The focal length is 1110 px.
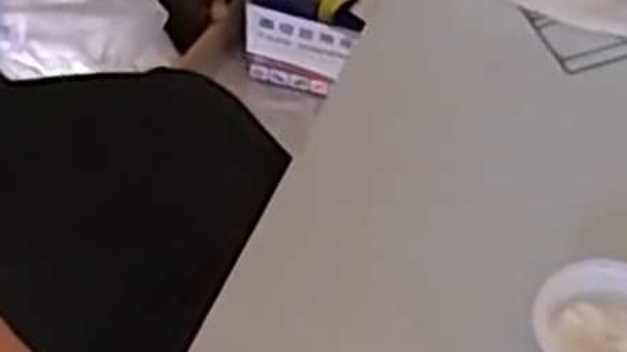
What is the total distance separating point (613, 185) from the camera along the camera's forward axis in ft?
1.520

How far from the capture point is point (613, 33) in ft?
1.676

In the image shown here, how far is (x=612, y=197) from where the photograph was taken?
46.0 centimetres

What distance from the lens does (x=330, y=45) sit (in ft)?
3.330

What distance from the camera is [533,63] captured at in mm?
507

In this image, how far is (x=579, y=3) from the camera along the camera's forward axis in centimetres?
51.8

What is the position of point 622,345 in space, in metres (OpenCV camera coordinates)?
(0.111, 0.061, 0.390)

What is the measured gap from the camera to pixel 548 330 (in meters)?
0.397

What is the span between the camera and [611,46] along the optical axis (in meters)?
0.508

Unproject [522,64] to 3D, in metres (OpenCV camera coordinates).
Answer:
(0.097, -0.052, 0.509)

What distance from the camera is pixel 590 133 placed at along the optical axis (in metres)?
0.477

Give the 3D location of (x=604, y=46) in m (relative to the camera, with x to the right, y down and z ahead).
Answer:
(0.135, -0.060, 0.508)
